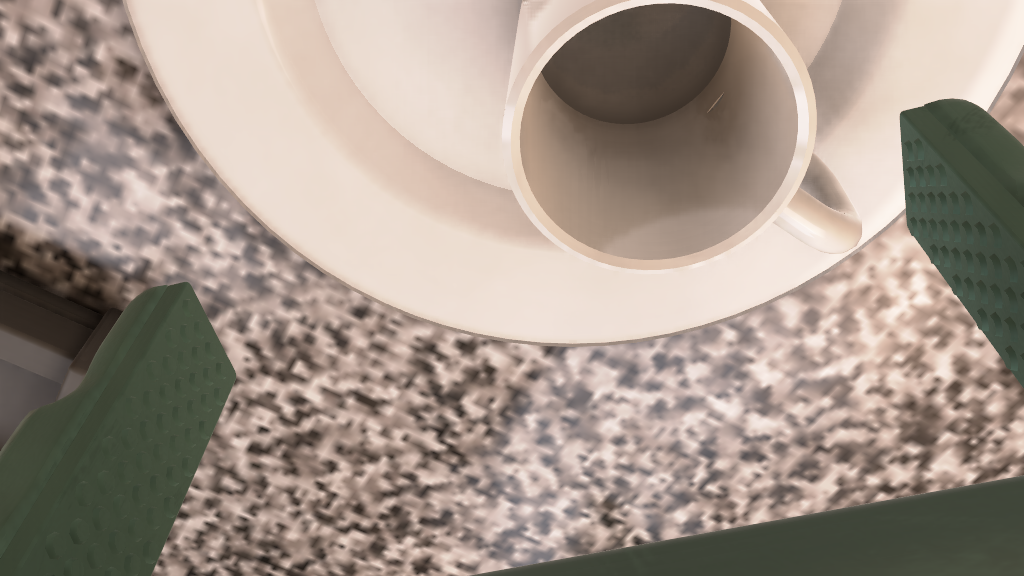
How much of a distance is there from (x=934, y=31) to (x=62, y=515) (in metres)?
0.26

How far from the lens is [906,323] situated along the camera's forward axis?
1.146 ft

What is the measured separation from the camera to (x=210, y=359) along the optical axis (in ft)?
0.52

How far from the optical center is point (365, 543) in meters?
0.42

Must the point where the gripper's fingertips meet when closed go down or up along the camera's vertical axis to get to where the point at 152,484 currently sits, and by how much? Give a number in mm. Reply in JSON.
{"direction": "down", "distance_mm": 32}

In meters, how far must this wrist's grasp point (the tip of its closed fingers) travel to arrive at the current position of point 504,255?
0.17

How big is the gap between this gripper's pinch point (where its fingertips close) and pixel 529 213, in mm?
76

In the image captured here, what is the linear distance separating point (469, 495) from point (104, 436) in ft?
0.94

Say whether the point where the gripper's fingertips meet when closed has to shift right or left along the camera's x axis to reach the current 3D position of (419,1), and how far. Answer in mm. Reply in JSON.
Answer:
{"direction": "left", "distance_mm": 32}

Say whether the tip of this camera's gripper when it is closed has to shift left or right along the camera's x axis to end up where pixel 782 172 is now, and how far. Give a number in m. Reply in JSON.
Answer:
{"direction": "right", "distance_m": 0.058}

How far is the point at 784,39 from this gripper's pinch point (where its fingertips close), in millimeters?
87

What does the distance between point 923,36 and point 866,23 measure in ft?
0.05

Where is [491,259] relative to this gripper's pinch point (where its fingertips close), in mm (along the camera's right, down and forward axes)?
(-11, -4, 169)

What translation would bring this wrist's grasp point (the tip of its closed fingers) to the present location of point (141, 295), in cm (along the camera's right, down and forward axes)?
(-6.3, 0.7, 0.1)

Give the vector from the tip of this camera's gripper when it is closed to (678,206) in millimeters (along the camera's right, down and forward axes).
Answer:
(39, -16, 100)

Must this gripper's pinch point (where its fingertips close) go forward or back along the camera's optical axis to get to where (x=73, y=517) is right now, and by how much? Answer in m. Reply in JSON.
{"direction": "back", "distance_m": 0.038}

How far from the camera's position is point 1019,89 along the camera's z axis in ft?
0.99

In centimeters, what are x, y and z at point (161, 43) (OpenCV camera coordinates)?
(-10.3, -7.2, 28.3)

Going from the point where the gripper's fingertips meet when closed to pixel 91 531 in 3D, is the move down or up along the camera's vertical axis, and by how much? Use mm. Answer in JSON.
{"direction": "down", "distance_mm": 35}

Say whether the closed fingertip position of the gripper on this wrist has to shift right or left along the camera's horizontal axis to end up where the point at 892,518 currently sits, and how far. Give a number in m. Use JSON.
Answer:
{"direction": "right", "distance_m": 0.020}
